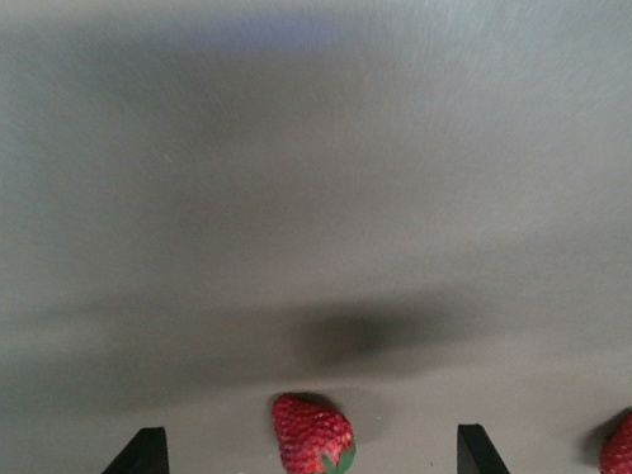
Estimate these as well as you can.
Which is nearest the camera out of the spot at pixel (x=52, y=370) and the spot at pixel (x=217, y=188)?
the spot at pixel (x=217, y=188)

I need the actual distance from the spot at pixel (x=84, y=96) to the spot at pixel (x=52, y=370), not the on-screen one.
approx. 113 millimetres

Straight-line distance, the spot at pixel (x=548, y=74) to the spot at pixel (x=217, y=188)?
approx. 111 millimetres

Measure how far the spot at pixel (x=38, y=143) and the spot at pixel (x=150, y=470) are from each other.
approx. 107 millimetres

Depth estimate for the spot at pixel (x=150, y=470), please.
approx. 137 millimetres

